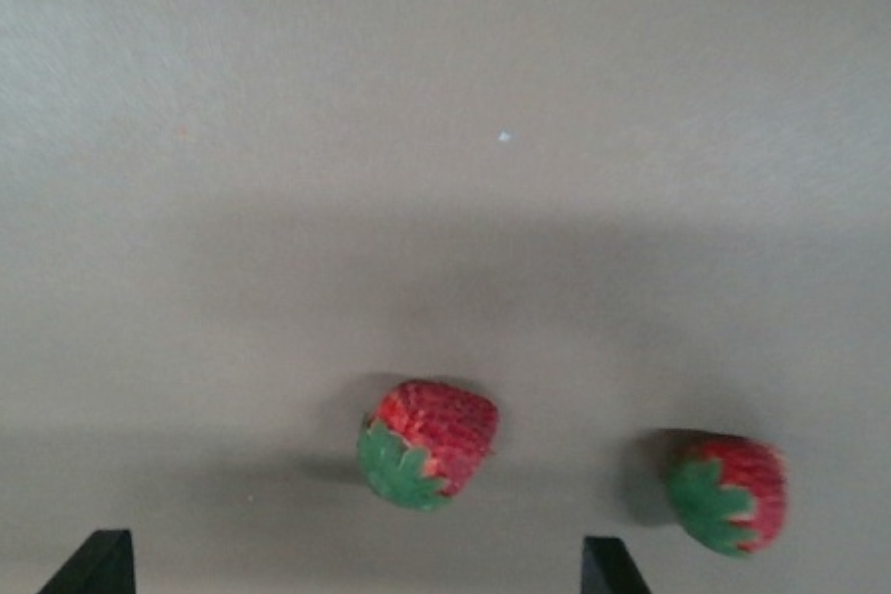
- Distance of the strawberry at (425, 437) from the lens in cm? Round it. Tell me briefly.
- 19 cm.
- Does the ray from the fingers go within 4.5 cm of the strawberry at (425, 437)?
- yes
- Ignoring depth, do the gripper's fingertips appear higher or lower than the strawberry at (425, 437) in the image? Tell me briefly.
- In the image, the gripper's fingertips appear lower than the strawberry at (425, 437).
